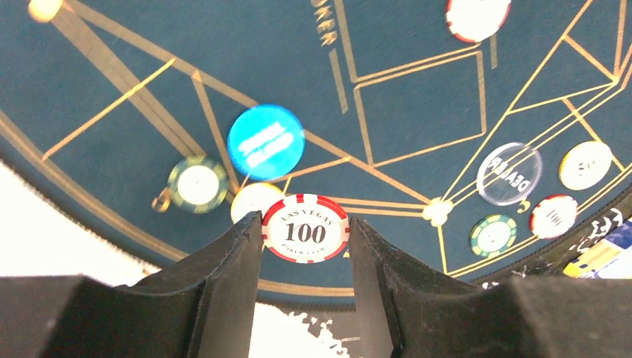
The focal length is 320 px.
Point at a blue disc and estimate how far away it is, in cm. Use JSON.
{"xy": [266, 136], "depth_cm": 21.6}
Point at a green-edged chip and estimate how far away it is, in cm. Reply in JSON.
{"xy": [493, 235], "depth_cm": 27.0}
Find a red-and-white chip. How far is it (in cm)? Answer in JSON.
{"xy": [305, 229], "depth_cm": 14.4}
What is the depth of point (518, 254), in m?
0.284
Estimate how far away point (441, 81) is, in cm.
22.2
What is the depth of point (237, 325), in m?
0.096
